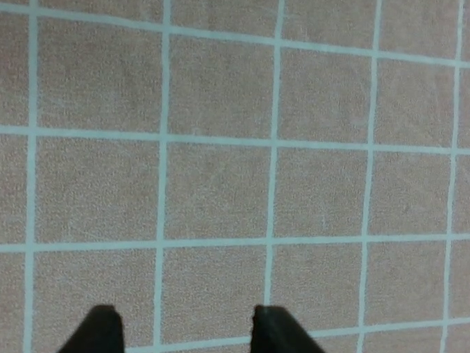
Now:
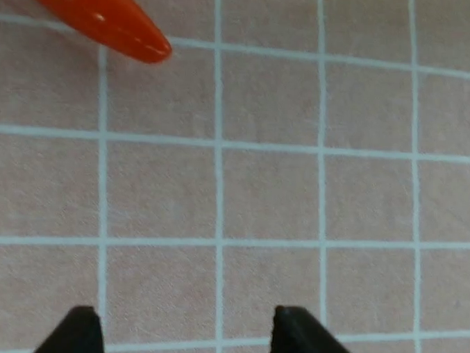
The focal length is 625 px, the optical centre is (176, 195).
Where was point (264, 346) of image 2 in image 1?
[209, 249]
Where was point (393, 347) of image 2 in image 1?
[341, 252]
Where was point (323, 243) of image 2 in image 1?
[275, 144]
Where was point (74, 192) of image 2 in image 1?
[2, 75]
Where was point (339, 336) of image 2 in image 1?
[287, 241]
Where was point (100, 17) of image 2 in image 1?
out of view
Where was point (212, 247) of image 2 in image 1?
[157, 144]
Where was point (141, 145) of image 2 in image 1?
[79, 25]
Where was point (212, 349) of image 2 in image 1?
[155, 251]
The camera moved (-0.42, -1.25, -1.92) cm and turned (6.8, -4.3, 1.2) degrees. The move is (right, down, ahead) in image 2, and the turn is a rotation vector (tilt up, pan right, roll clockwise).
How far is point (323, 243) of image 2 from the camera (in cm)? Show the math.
Same point in image 1: (275, 144)
Lens distortion: small
Corrected for the turn = (275, 144) rotated by (-6.8, 4.3, -1.2) degrees = (323, 216)
Shift in y = 216 − 243 = -27 px
Pixels from centre = 216 − 195 = 21 px
Depth = (focal length × move down − pixels from centre × move ahead) ÷ shift = (625 × (-1.25) − 21 × (-1.92)) ÷ (-27) = (-781.25 − (-40.32)) ÷ (-27) = -740.93 ÷ (-27) = 27.4 cm
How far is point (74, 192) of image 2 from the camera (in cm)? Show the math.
Same point in image 1: (2, 75)
Lens distortion: small
Corrected for the turn = (2, 75) rotated by (-6.8, 4.3, -1.2) degrees = (52, 155)
Shift in y = 155 − 192 = -37 px
Pixels from centre = 155 − 195 = -40 px
Depth = (focal length × move down − pixels from centre × move ahead) ÷ shift = (625 × (-1.25) − (-40) × (-1.92)) ÷ (-37) = (-781.25 − 76.8) ÷ (-37) = -858.05 ÷ (-37) = 23.2 cm
